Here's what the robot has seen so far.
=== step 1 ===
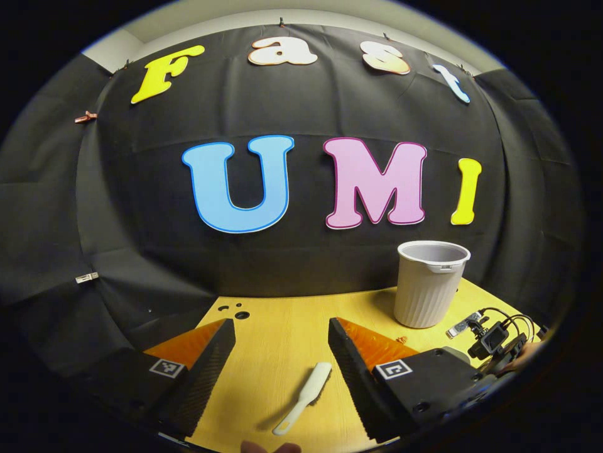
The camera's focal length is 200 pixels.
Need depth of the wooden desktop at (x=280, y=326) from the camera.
54.1 cm
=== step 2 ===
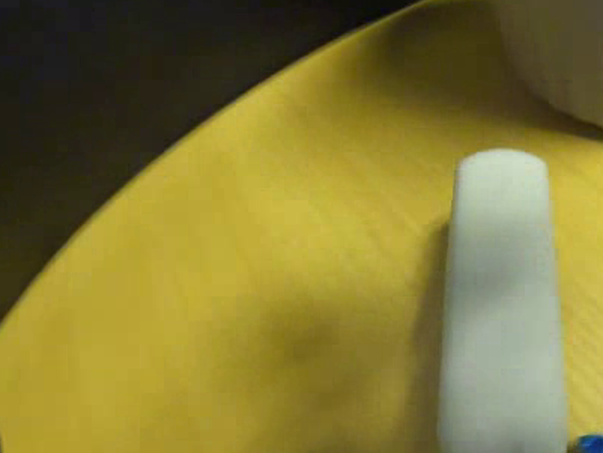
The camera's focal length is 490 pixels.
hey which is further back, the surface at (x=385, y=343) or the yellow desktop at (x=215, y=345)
the yellow desktop at (x=215, y=345)
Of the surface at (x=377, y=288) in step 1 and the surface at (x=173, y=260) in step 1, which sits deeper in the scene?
the surface at (x=377, y=288) in step 1
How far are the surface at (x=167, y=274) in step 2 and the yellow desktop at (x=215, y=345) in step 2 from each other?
7.0 cm
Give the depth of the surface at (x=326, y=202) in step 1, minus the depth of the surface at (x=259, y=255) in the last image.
33.9 cm
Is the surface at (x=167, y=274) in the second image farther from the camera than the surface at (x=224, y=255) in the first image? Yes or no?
no
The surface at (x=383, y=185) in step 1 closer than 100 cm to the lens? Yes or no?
yes
